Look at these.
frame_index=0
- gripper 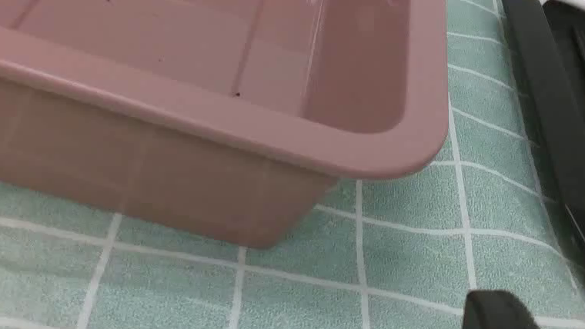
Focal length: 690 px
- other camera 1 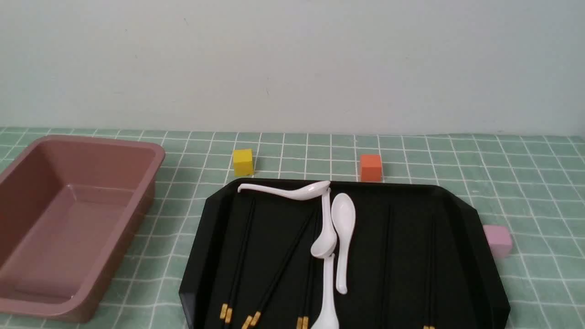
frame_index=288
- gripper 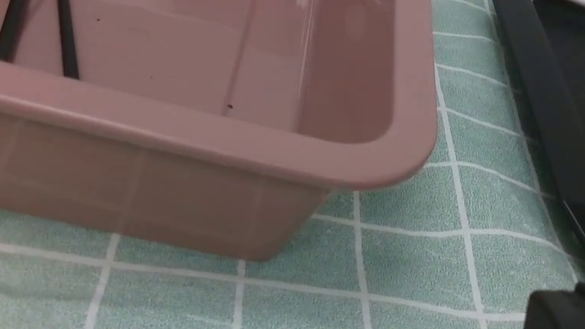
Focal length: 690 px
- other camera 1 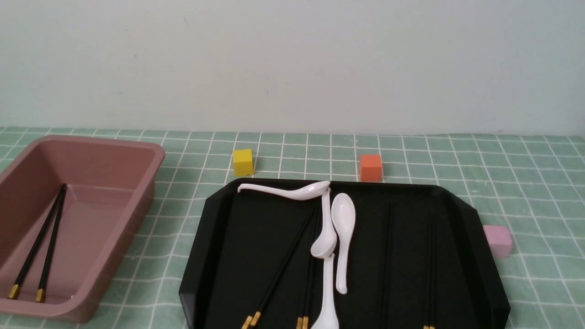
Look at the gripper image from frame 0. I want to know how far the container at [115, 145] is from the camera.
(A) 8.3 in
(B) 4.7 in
A
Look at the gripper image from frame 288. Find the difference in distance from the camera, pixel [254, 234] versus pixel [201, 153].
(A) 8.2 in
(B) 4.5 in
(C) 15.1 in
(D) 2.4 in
D
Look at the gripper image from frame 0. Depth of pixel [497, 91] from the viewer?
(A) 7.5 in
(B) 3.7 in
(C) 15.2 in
C
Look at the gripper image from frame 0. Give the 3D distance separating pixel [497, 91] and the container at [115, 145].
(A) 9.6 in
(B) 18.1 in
A
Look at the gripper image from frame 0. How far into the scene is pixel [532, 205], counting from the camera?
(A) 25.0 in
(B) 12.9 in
B
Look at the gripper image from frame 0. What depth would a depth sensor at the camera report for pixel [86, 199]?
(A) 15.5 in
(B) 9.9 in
B
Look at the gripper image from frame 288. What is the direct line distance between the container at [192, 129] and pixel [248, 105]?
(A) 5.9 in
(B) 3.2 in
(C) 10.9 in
A
